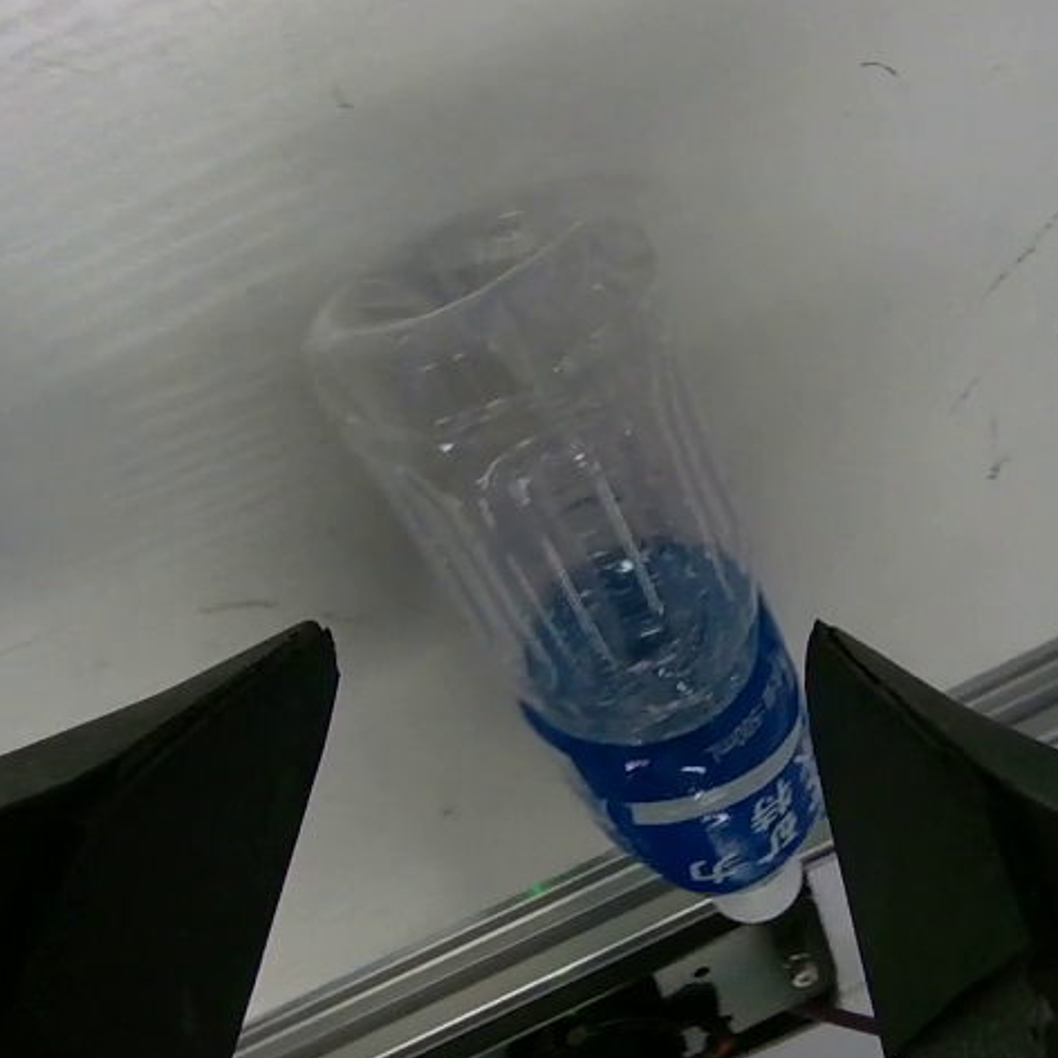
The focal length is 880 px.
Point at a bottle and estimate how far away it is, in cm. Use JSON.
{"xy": [494, 370], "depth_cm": 19.3}
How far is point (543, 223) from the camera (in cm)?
18.1
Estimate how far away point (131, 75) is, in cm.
14.8
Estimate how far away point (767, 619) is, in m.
0.203
